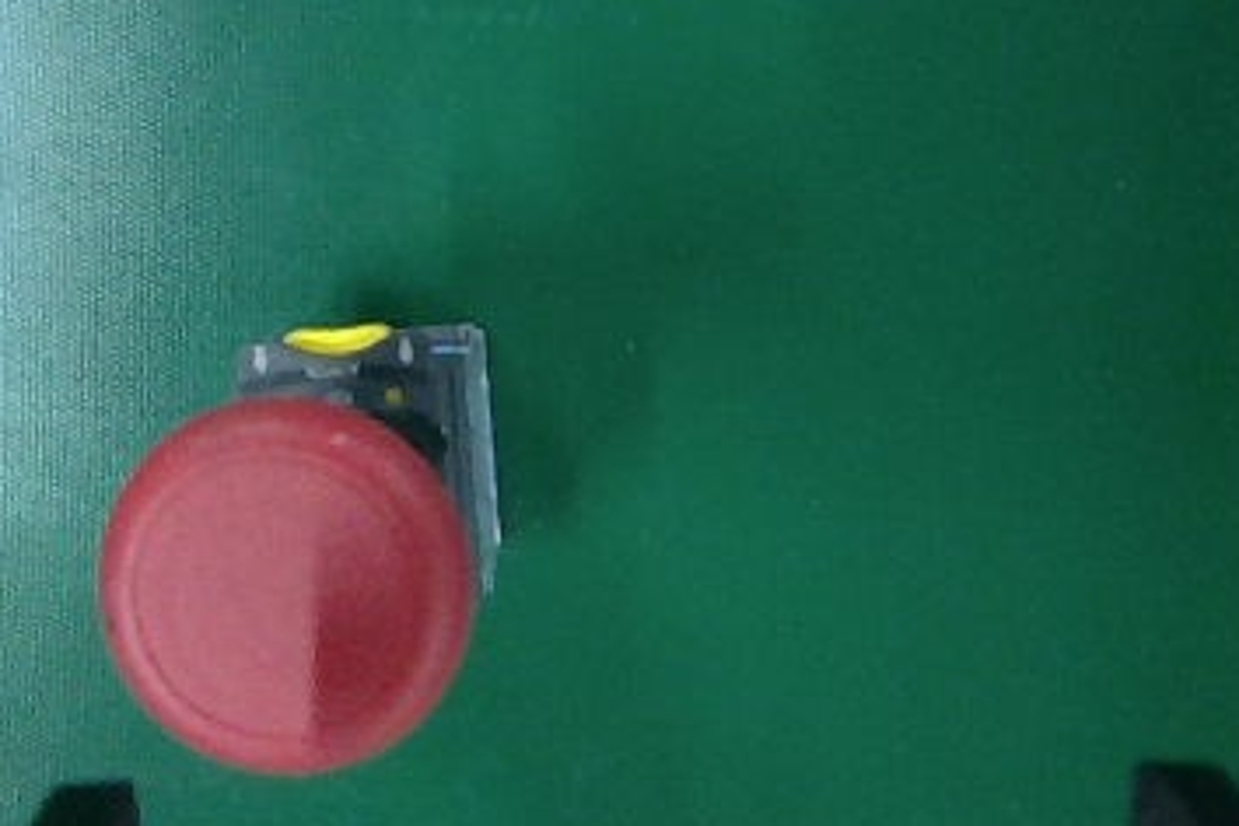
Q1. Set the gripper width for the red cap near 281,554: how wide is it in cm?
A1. 3.9

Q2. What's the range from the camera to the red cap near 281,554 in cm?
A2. 16.5

